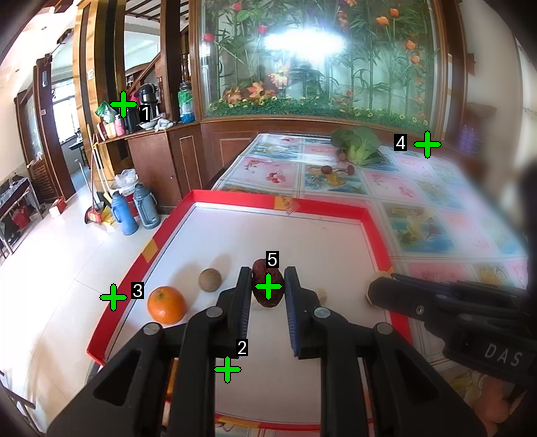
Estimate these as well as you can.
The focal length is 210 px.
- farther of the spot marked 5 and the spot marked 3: The spot marked 3
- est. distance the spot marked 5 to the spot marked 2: 8.7 cm
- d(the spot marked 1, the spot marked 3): 202.7 cm
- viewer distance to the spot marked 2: 12.9 cm
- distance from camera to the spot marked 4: 110.0 cm
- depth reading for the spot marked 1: 133.4 cm
